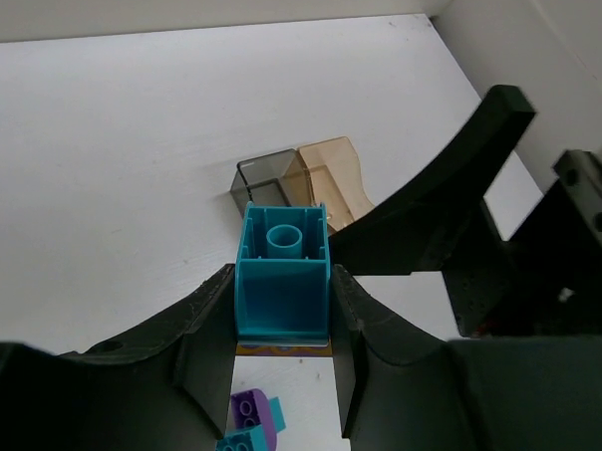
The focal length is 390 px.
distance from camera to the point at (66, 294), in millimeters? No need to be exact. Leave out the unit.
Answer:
385
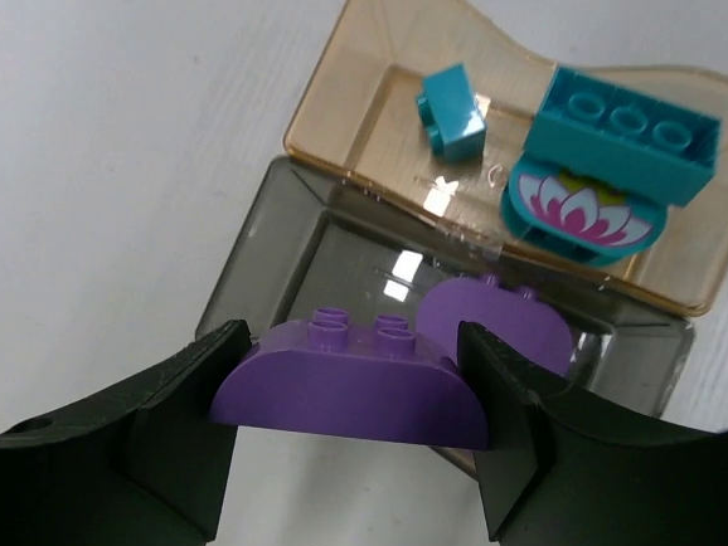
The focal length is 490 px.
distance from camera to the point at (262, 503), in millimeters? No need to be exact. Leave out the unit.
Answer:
78
